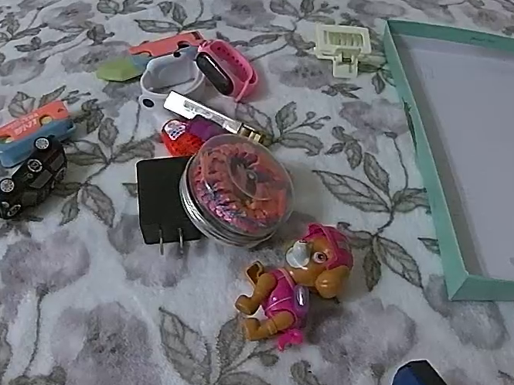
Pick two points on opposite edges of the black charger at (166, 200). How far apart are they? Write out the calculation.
Physical size ~ 5.9 cm
Opposite edges: (159, 158), (173, 243)
Apparent size = sqrt((173 - 159)**2 + (243 - 158)**2) = 86 px
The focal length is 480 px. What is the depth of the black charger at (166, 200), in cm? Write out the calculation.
Depth = focal length * physical size / apparent size = 480 * 5.9 / 86 = 32.9 cm
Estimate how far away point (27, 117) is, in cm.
38.3
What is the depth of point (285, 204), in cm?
29.6
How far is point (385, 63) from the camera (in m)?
0.419
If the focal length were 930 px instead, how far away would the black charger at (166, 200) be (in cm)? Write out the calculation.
Depth = focal length * physical size / apparent size = 930 * 5.9 / 86 = 63.8 cm
